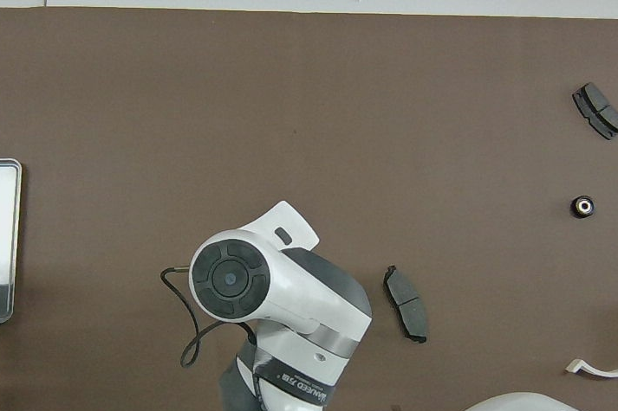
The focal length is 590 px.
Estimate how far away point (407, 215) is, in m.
0.89
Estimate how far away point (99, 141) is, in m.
0.90
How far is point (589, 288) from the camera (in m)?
0.88
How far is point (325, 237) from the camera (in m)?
0.88
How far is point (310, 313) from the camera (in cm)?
53.9
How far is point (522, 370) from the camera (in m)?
0.86
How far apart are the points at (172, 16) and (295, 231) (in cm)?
47.0
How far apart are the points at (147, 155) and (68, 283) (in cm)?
22.1
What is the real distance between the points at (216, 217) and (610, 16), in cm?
69.4
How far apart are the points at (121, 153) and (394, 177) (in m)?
0.41
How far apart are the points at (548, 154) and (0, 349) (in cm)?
85.5
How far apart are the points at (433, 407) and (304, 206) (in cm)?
34.6
